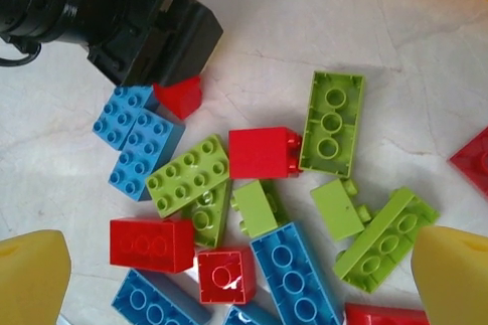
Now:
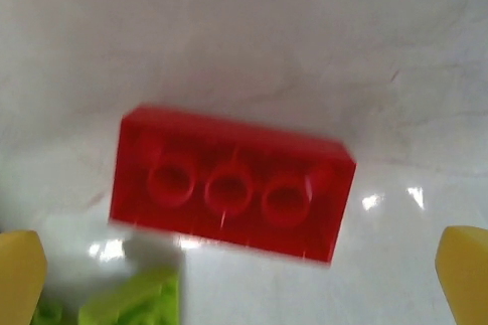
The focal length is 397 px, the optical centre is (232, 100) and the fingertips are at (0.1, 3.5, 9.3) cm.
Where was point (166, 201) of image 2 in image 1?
[486, 168]
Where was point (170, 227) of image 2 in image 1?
[476, 181]
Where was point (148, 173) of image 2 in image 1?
[483, 152]
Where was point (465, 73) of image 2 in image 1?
out of view
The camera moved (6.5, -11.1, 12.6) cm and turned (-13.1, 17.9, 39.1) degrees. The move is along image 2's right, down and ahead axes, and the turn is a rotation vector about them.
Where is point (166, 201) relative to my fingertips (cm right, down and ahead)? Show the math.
Match in image 1: (486, 168)
Lens distortion: small
With the camera's turn undone = (486, 168) rotated by (13.1, -17.9, -39.1) degrees = (308, -39)
Shift in y = -39 - 201 = -240 px
Pixels from centre = -39 - 100 = -139 px
Depth = (focal length * move down - pixels from centre * move ahead) / shift = (397 * (-11.1) - (-139) * 12.6) / (-240) = (-4406.7 - (-1751.4)) / (-240) = -2655.3 / (-240) = 11.1 cm
Right of the camera = (x - centre x) * depth / focal length = (166 - 232) * 11.1 / 397 = -1.8 cm
Down from the camera = (y - centre y) * depth / focal length = (201 - 100) * 11.1 / 397 = 2.8 cm
From the fingertips = (right, down, depth) - fingertips = (-1.8, 2.8, 11.1) - (0.1, 3.5, 9.3) = (-1.9, -0.7, 1.8) cm
Would closing now pinch that exact spot? no
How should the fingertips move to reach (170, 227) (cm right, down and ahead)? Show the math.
Match in image 1: (476, 181)
Lens distortion: small
With the camera's turn undone = (476, 181) rotated by (13.1, -17.9, -39.1) degrees = (308, -24)
Shift in y = -24 - 227 = -251 px
Pixels from centre = -24 - 100 = -124 px
Depth = (focal length * move down - pixels from centre * move ahead) / shift = (397 * (-11.1) - (-124) * 12.6) / (-251) = (-4406.7 - (-1562.4)) / (-251) = -2844.3 / (-251) = 11.3 cm
Right of the camera = (x - centre x) * depth / focal length = (170 - 232) * 11.3 / 397 = -1.8 cm
Down from the camera = (y - centre y) * depth / focal length = (227 - 100) * 11.3 / 397 = 3.6 cm
From the fingertips = (right, down, depth) - fingertips = (-1.8, 3.6, 11.3) - (0.1, 3.5, 9.3) = (-1.9, 0.1, 2.0) cm
Would closing now pinch that exact spot? no
